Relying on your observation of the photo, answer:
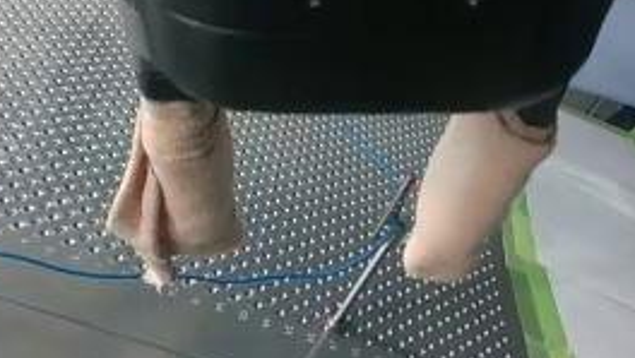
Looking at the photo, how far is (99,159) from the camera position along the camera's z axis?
25.89 inches

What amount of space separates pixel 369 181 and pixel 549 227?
25.1cm

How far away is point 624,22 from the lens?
141.9 centimetres

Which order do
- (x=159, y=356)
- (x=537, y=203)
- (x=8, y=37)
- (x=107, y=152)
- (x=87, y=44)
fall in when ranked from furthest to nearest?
(x=537, y=203)
(x=87, y=44)
(x=8, y=37)
(x=107, y=152)
(x=159, y=356)

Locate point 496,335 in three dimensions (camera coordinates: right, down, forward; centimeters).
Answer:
(17.0, 14.9, 70.4)

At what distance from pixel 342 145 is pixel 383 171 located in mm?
56

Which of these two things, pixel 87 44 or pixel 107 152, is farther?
pixel 87 44

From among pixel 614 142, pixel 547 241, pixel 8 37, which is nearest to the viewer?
pixel 8 37

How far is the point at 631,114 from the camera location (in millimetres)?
1251

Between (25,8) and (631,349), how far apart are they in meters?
0.74

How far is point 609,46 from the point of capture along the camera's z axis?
1327mm

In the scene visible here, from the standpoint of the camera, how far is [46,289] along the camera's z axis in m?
0.53

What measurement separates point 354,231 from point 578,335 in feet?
0.84

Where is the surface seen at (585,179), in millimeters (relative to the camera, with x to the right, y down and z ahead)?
(377, 0, 1046)

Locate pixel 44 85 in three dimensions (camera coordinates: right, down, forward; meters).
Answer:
(-0.266, -0.091, 0.703)

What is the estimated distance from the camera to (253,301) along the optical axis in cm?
60.6

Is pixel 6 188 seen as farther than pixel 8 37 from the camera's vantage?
No

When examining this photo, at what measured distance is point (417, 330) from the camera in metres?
0.67

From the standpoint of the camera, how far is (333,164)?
808mm

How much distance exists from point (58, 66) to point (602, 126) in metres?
0.88

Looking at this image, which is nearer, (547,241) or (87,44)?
(87,44)

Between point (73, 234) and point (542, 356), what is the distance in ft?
1.47

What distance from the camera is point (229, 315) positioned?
582 mm
